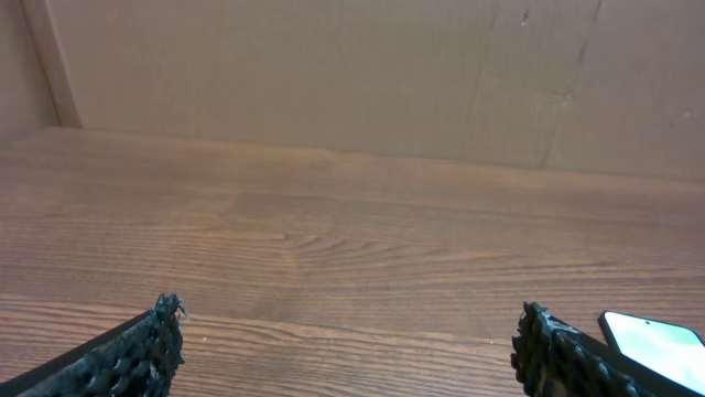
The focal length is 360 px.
Does the hand have to go higher or lower in its camera image to point at the phone?
down
By how much, and which way, is the phone off to the side of the gripper? Answer in metres. Digits only. Use signs: + is right.
0.258
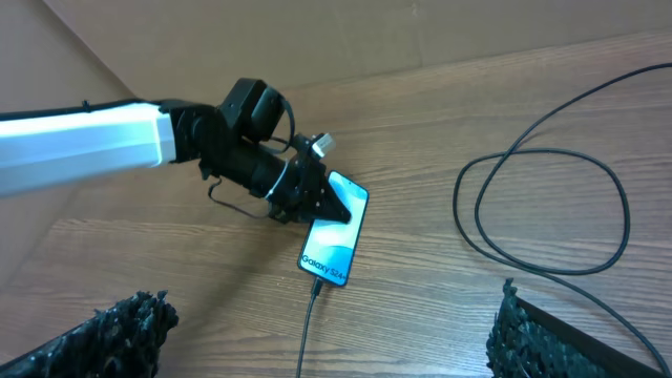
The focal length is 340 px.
By how much, and which way, is the phone off to the side of the gripper? Answer in metres. Digits only. Positive means right.
-0.006
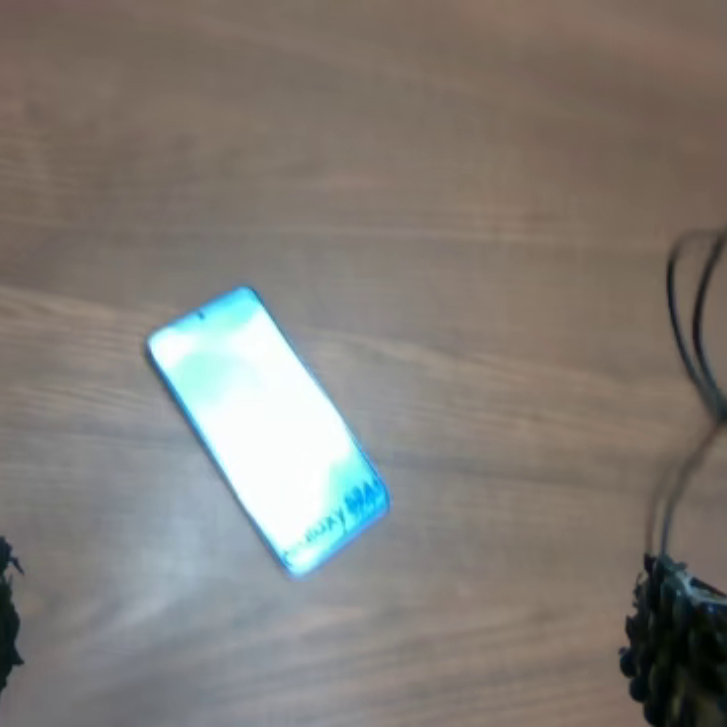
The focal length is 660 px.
By how much, and which way, is the phone off to the side of the gripper? Answer in metres. Digits only. Use signs: + is right.
-0.020
